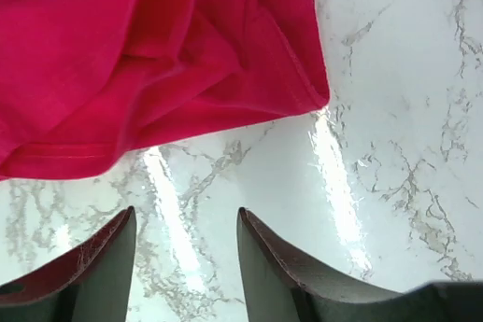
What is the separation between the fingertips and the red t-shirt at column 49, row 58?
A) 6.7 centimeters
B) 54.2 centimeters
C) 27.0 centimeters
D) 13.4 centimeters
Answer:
D
